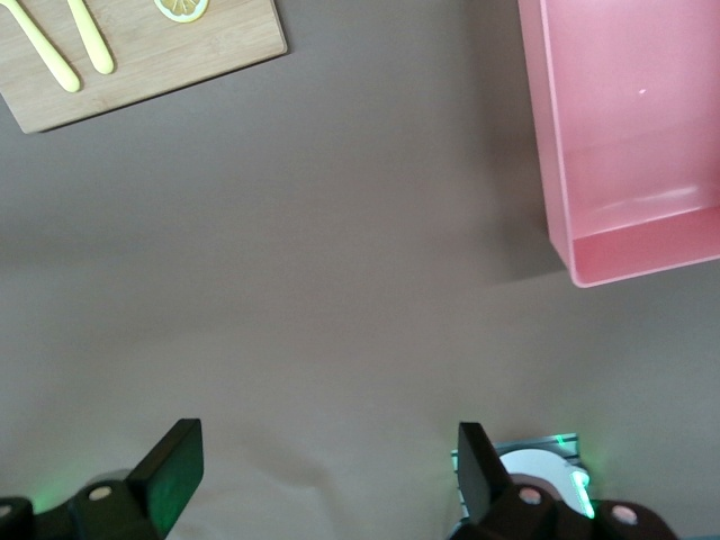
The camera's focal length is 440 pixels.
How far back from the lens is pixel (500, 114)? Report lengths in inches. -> Around 19.0 in.
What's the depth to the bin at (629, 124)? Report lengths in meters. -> Around 0.479 m.
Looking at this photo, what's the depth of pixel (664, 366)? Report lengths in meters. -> Around 0.605 m.
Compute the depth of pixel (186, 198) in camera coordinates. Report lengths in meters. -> Around 0.543 m.
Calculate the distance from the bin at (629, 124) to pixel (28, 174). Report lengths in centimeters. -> Around 72.1 cm.
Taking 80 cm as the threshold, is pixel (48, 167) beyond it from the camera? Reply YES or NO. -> NO.
